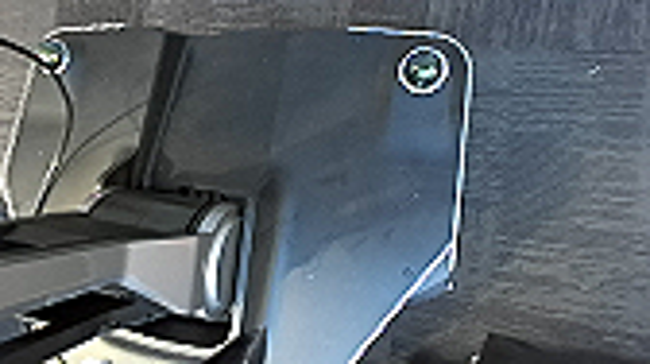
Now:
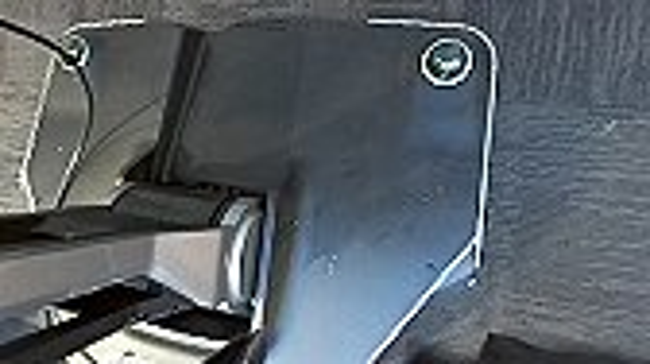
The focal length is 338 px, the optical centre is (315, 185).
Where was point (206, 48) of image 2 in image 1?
[189, 53]
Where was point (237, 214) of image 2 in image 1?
[214, 222]
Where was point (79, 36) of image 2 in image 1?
[60, 40]
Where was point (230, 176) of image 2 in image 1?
[210, 183]
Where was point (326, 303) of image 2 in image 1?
[305, 309]
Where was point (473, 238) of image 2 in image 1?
[450, 242]
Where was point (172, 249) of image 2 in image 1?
[145, 257]
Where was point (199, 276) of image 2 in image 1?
[174, 284]
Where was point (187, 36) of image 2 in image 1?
[169, 41]
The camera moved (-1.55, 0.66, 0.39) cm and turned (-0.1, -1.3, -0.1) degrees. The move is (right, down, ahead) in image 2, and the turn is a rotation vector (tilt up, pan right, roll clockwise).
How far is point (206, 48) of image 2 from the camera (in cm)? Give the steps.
Same point in image 1: (189, 53)
Lens distortion: small
Corrected for the turn = (189, 53) rotated by (0.1, 1.3, 0.1) degrees = (198, 53)
Shift in x = 198 − 206 = -8 px, too small to triangulate
Estimated depth ≈ 52.3 cm
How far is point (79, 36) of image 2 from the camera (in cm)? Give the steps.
Same point in image 1: (60, 40)
Lens distortion: small
Corrected for the turn = (60, 40) rotated by (0.1, 1.3, 0.1) degrees = (72, 41)
Shift in x = 72 − 79 = -7 px, too small to triangulate
Estimated depth ≈ 51.6 cm
